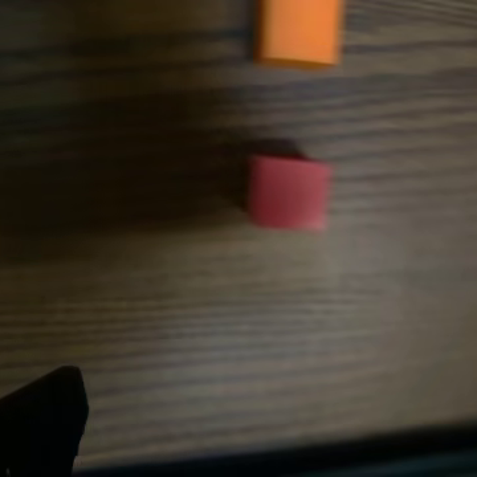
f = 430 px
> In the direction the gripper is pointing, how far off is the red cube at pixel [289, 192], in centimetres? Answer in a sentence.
The red cube at pixel [289, 192] lies ahead of the gripper tips, along the gripper axis, by 8.0cm.
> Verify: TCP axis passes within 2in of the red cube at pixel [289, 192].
Yep.
